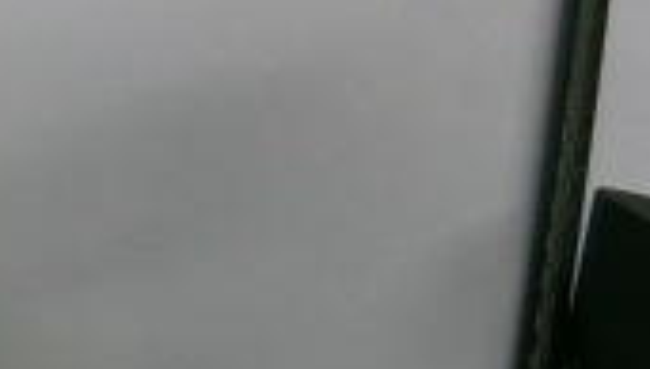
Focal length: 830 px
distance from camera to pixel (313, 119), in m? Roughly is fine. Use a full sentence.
The distance from the camera to pixel (313, 119) is 0.12 m.
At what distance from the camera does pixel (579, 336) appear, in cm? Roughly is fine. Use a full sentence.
The camera is separated from pixel (579, 336) by 10 cm.
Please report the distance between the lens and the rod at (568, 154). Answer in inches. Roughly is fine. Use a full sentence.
In camera coordinates, the rod at (568, 154) has a depth of 5 in.
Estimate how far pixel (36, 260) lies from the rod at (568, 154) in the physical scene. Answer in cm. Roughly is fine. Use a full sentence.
The straight-line distance between the rod at (568, 154) and pixel (36, 260) is 8 cm.
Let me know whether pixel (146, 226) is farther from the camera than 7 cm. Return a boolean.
true
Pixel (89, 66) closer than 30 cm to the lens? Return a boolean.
true
